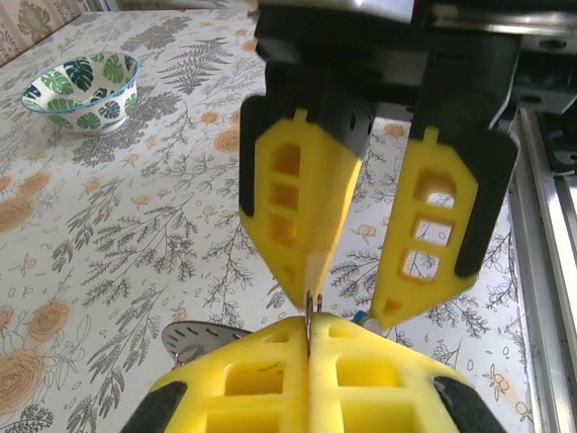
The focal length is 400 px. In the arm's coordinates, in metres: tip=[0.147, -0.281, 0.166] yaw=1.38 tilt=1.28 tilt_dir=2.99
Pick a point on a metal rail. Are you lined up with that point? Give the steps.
Metal rail: at (572, 251)
Where the gripper would land if lowered straight down: below the image
Offset right in the image ≈ 0.166 m
Offset up in the image ≈ 0.126 m
Image right, in the arm's axes = (cos(yaw), sin(yaw)) = (cos(1.38), sin(1.38)) = (0.190, 0.982)
Image up, in the arm's axes = (-sin(yaw), cos(yaw)) = (-0.982, 0.190)
Move = offset right * image right + offset up * image up = 0.166 * (0.190, 0.982) + 0.126 * (-0.982, 0.190) = (-0.092, 0.187) m
New position = tip + move = (0.147, -0.281) + (-0.092, 0.187) = (0.055, -0.094) m
Distance to move = sqrt((-0.092)^2 + 0.187^2) = 0.208 m
Lined up (within 0.02 m)? 0.208 >= 0.02, so no
